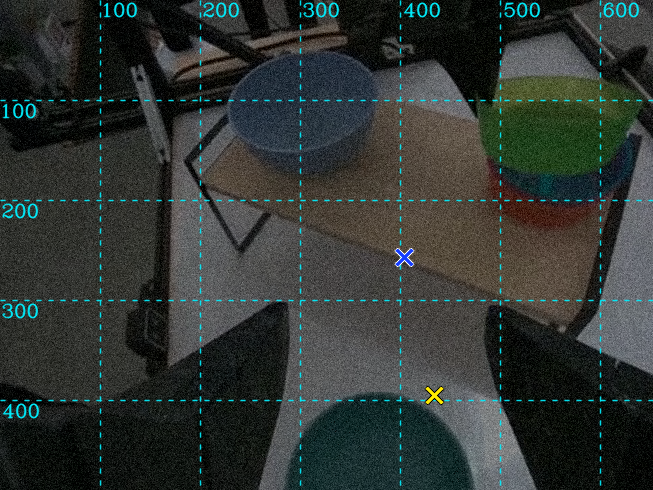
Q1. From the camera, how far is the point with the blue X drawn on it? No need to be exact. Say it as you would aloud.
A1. Forty-one centimetres.

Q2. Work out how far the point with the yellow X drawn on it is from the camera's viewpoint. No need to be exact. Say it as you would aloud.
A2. Forty-eight centimetres.

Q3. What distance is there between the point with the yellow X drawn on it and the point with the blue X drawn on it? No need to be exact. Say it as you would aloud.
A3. Seventeen centimetres.

